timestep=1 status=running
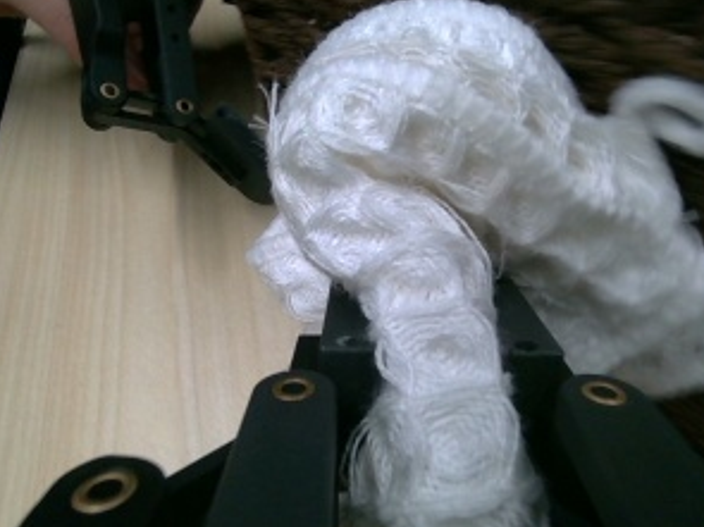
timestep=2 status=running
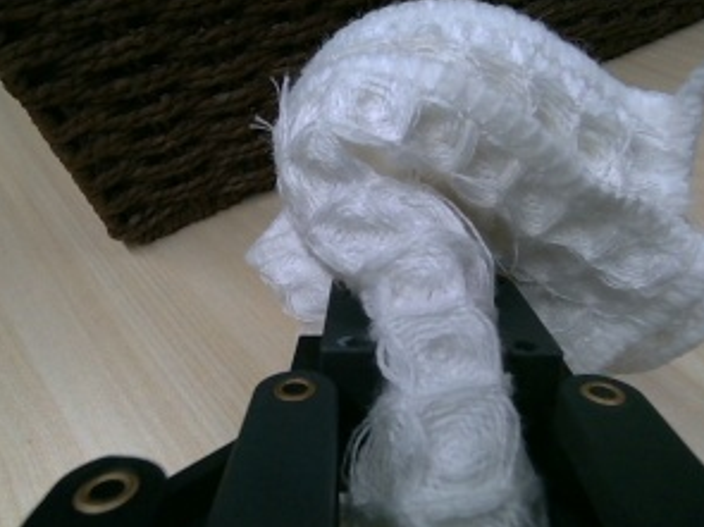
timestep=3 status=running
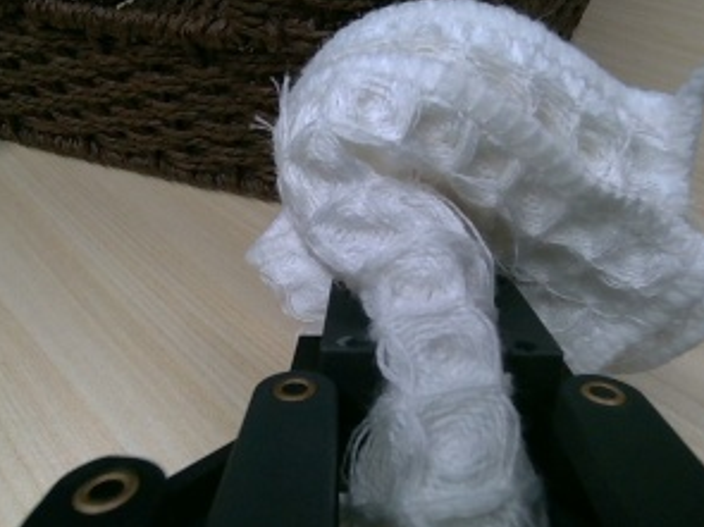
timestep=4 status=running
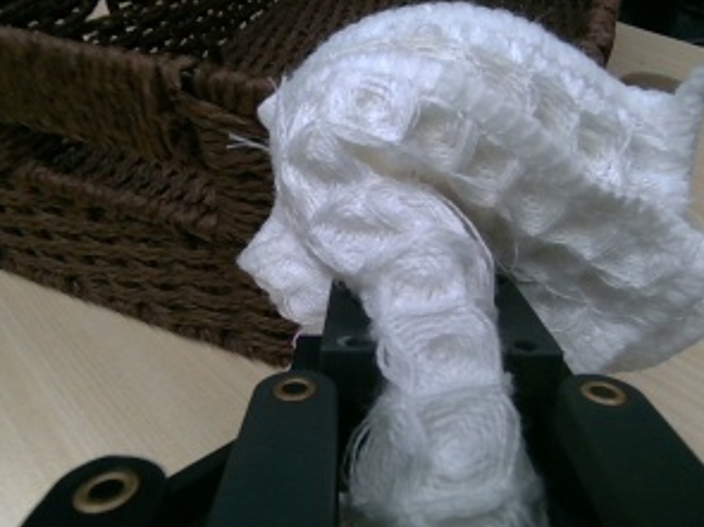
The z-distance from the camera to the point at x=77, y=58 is 0.127 m.
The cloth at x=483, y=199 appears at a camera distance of 0.083 m.
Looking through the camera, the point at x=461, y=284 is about 0.078 m away.
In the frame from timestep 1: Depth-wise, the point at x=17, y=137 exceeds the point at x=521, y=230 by 0.158 m.
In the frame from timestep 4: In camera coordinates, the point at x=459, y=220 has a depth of 0.083 m.
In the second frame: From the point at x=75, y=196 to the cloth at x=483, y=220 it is 0.213 m.
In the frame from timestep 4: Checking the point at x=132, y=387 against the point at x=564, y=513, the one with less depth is the point at x=564, y=513.
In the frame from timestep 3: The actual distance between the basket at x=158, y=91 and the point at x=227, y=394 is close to 0.113 m.
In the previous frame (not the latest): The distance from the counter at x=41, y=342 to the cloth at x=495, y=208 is 0.170 m.
